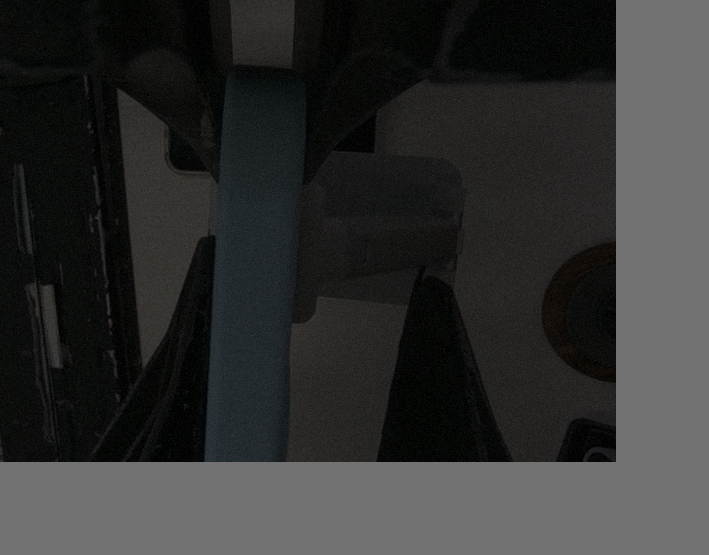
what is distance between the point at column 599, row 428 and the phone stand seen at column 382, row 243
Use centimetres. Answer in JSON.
{"result_cm": 27.2}

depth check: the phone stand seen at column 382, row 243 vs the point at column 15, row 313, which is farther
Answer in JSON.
{"result": "point at column 15, row 313"}

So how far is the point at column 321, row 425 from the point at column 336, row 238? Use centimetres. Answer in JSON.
{"result_cm": 26.2}

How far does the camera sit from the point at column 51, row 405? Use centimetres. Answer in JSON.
{"result_cm": 39.1}

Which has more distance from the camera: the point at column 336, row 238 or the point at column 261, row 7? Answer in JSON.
{"result": "point at column 261, row 7"}

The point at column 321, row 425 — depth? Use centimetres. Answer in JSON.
{"result_cm": 37.8}

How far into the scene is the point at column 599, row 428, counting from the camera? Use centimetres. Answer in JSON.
{"result_cm": 35.1}

